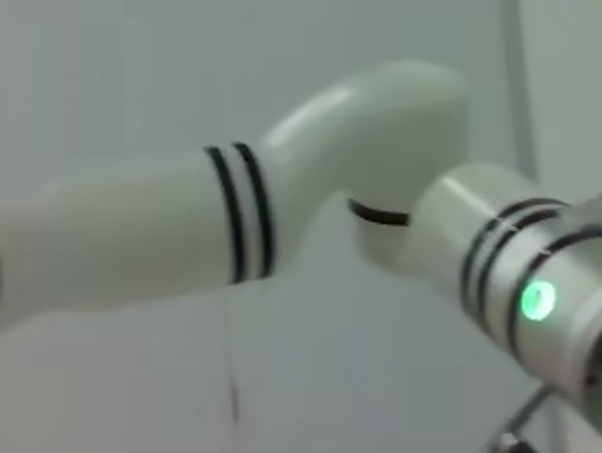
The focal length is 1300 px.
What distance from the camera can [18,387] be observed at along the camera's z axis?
1679 mm

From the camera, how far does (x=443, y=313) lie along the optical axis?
168.6 centimetres

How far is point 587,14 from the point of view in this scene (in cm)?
136.1

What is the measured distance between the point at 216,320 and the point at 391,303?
223 millimetres

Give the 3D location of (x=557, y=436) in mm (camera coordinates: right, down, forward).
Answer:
(331, 271, 1687)

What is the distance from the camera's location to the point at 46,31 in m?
1.666

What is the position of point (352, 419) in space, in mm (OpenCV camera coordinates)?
(67, 246, 1694)

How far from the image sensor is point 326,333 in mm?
1689

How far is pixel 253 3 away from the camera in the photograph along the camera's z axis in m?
1.673

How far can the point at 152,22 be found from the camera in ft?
5.479

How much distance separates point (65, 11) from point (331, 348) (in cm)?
54.3

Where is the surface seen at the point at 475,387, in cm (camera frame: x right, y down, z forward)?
(22.5, 20.7, 169.0)

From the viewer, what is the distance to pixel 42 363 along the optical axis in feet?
5.513

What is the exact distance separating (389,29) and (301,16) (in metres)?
0.116

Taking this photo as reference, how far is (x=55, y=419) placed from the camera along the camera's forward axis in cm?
168.2

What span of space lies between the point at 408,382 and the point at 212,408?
0.822 feet
